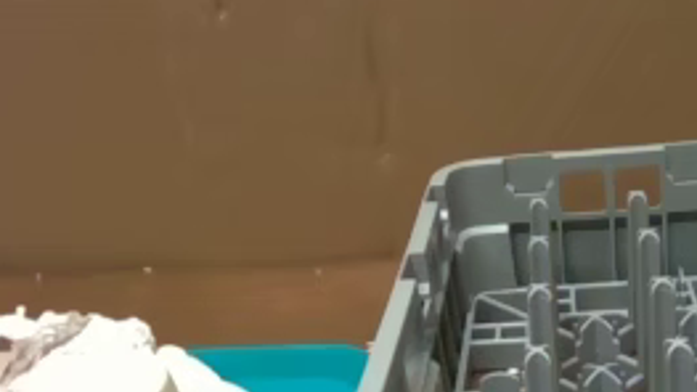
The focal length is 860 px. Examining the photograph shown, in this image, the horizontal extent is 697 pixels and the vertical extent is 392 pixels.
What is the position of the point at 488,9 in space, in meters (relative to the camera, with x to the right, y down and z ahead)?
(0.093, -0.121, 0.567)

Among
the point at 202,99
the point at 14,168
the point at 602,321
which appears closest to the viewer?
the point at 602,321

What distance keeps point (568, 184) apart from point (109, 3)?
0.344m

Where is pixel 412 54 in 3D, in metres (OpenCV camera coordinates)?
(0.045, -0.095, 0.592)

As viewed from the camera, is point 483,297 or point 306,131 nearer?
point 483,297

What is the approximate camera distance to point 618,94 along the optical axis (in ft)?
1.851

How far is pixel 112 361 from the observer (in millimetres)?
376

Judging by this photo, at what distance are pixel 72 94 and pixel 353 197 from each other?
0.217 m

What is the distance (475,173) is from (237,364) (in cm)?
18.0

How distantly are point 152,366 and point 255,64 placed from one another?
0.305 meters

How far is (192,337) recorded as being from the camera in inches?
23.57

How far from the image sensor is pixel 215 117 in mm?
650

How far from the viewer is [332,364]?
49.7 cm

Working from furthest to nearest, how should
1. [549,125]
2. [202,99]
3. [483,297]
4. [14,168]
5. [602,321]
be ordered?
[14,168] → [202,99] → [549,125] → [483,297] → [602,321]

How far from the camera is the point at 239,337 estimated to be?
0.586m

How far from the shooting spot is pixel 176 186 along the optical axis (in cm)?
68.0

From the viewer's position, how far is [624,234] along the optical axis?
47.7 cm

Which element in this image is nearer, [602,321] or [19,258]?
[602,321]

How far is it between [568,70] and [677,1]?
0.267 ft

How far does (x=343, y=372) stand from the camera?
0.493 meters

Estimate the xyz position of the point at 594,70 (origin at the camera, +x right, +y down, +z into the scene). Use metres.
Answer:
(0.164, -0.084, 0.563)

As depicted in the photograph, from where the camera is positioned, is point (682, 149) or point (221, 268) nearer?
point (682, 149)

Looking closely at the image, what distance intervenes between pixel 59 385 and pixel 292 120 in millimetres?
309
